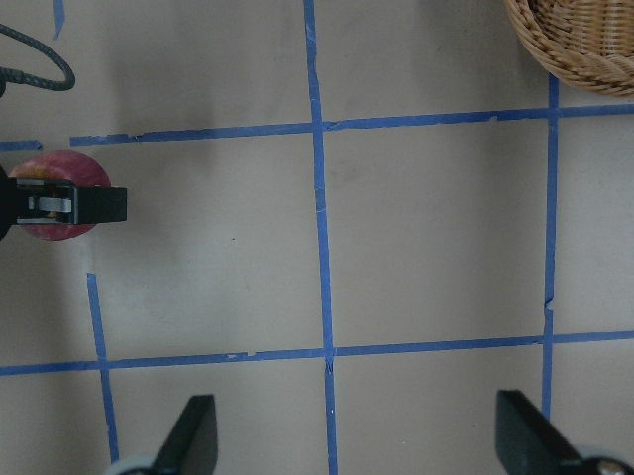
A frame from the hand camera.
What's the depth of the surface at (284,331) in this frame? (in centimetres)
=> The surface at (284,331) sits about 49.4 cm away.
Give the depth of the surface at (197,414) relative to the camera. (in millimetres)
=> Approximately 131 mm.
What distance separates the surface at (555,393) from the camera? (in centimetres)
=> Somewhere near 50.7 cm.
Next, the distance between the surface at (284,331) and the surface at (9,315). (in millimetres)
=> It's about 296 mm.
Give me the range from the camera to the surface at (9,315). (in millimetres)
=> Close to 492 mm.
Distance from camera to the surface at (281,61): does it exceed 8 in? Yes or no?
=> Yes.
